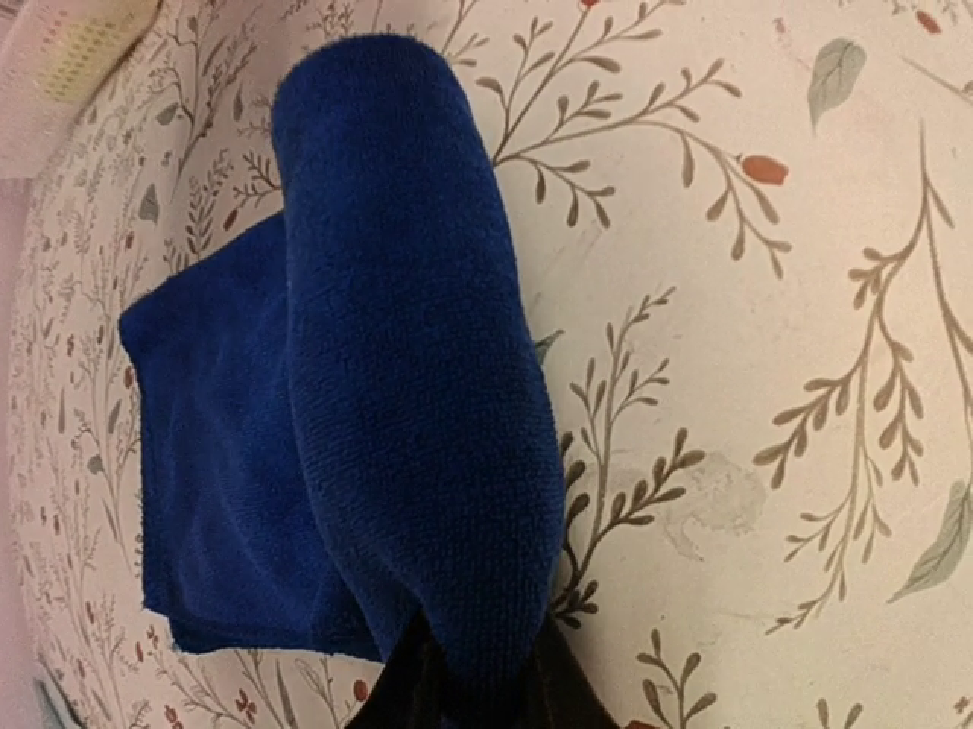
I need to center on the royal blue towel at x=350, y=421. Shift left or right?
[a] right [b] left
b
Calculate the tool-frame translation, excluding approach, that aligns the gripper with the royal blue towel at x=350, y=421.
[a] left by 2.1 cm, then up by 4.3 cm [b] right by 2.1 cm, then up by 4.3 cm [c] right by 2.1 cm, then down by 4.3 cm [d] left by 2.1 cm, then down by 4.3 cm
a
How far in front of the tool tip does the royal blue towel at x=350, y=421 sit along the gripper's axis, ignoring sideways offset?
0.6 cm
